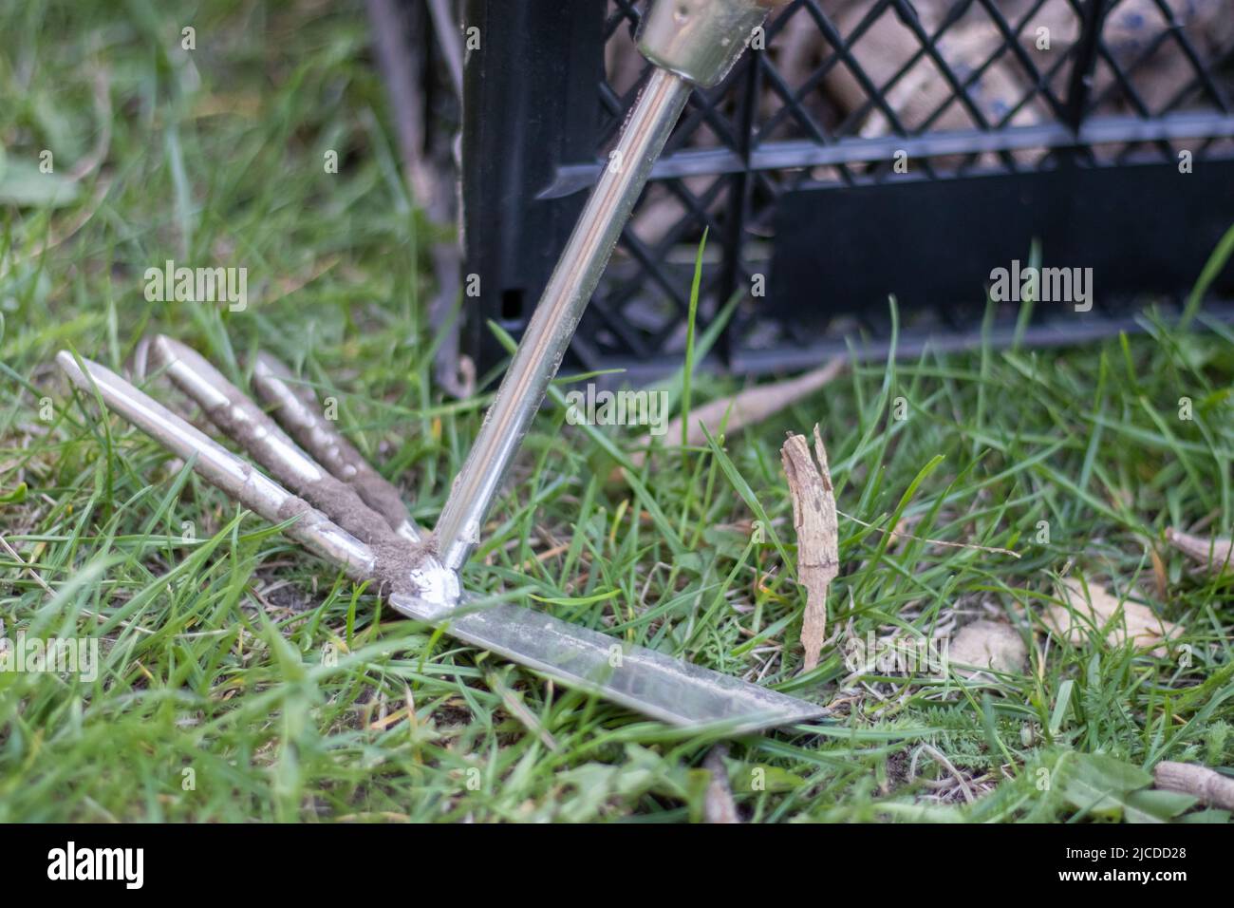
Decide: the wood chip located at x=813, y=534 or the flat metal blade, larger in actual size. The flat metal blade.
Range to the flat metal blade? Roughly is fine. 33 cm.
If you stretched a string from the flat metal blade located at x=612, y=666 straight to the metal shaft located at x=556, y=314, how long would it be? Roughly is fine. 7 cm.
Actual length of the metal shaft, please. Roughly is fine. 11 cm.
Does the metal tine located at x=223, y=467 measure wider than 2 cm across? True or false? False.
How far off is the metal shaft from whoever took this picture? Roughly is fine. 34 cm.
